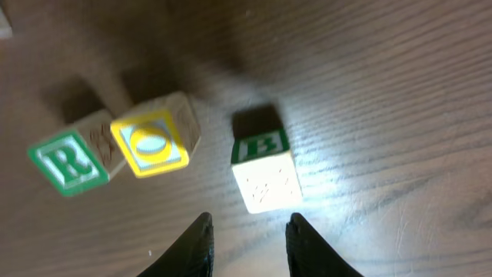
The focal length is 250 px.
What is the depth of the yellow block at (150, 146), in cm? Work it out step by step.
Actual size ≈ 3.0 cm
Opposite edges: (137, 115), (162, 172)
Size in the image = √((162 - 137)² + (172 - 115)²) = 62 px
Depth = focal length × actual size / size in the image = 250 × 3.0 / 62 = 12.1 cm
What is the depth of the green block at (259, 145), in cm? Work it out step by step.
Actual size ≈ 3.0 cm
Opposite edges: (232, 153), (287, 139)
Size in the image = √((287 - 232)² + (153 - 139)²) = 57 px
Depth = focal length × actual size / size in the image = 250 × 3.0 / 57 = 13.2 cm
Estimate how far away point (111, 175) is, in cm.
12.4
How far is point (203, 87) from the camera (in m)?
0.134
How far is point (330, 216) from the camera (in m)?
0.169
